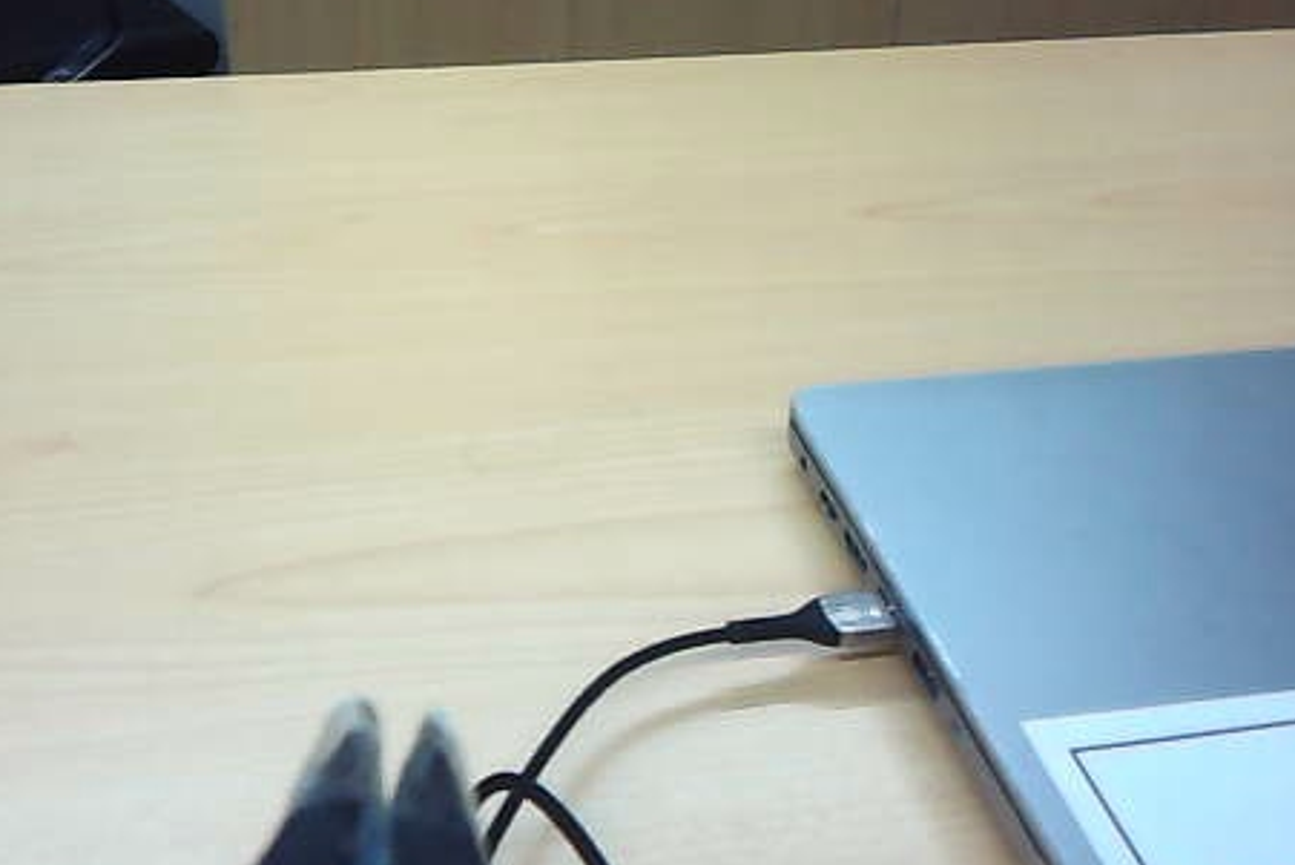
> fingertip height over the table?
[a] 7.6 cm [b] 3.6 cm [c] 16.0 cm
c
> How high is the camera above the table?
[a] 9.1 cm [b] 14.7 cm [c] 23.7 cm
c
